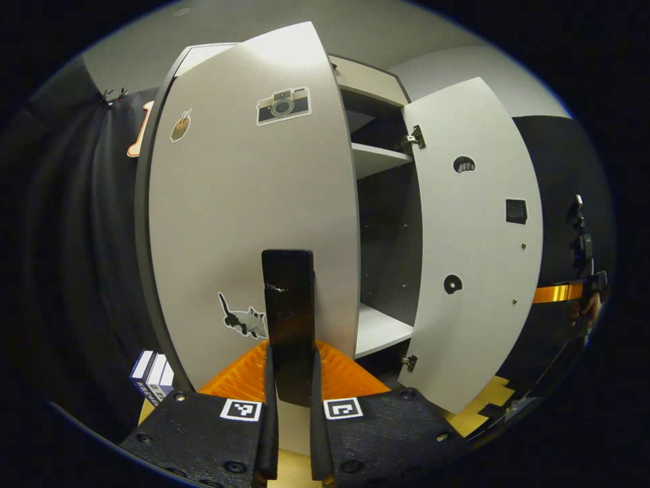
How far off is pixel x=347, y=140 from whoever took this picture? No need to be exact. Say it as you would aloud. One hundred thirty-six millimetres.
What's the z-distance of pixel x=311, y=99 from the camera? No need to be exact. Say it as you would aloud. One hundred thirty-four millimetres.
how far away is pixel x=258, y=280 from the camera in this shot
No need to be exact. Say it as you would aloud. One hundred fifty-four millimetres.
